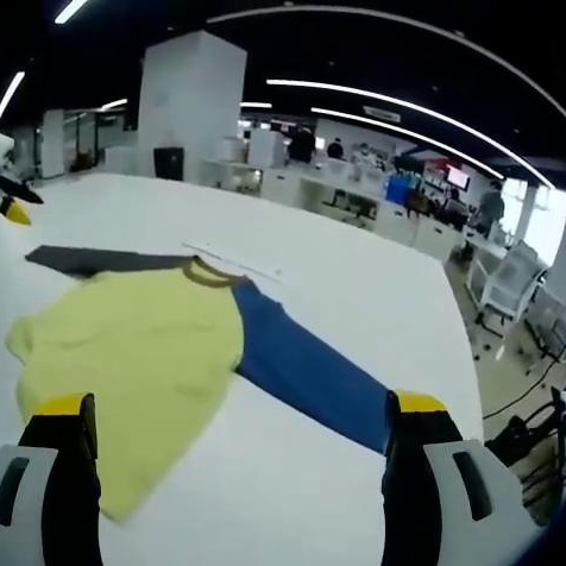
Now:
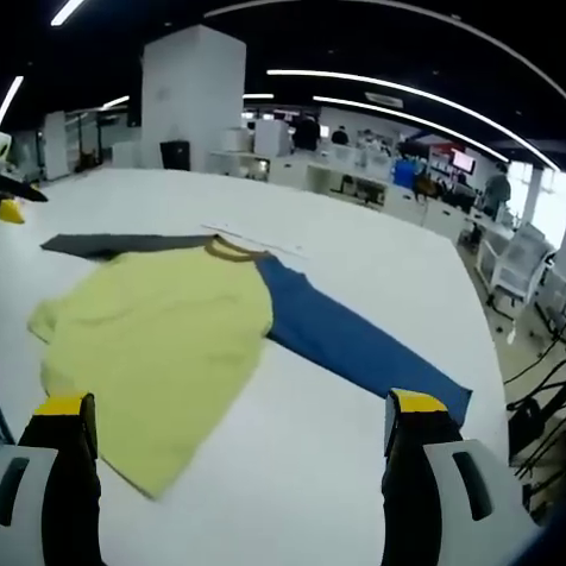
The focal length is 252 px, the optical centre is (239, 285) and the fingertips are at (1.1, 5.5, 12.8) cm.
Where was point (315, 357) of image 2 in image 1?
[284, 395]
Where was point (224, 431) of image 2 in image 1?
[188, 462]
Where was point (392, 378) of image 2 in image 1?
[364, 419]
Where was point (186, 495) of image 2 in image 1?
[149, 520]
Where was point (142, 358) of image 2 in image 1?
[111, 386]
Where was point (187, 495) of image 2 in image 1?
[151, 521]
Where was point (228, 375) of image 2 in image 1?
[194, 409]
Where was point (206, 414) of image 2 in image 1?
[170, 446]
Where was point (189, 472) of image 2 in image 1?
[154, 500]
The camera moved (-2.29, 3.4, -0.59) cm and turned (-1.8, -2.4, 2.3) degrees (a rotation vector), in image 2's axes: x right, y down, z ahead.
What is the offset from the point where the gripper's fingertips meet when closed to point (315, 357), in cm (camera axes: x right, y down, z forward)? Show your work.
Match in image 1: (284, 395)
Lens distortion: too large to triangulate
Depth ≈ 29.3 cm
Right of the camera ≈ 9.4 cm
Down from the camera ≈ 8.9 cm
Offset = (right, down, depth) - fingertips = (9.4, 8.9, 29.3) - (1.1, 5.5, 12.8) = (8.3, 3.4, 16.5) cm
Between the fingers? no
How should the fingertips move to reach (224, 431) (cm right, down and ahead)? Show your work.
Match in image 1: (188, 462)
Lens distortion: too large to triangulate
Depth ≈ 21.4 cm
Right of the camera ≈ -1.5 cm
Down from the camera ≈ 14.1 cm
Offset = (right, down, depth) - fingertips = (-1.5, 14.1, 21.4) - (1.1, 5.5, 12.8) = (-2.6, 8.6, 8.6) cm
Between the fingers? no
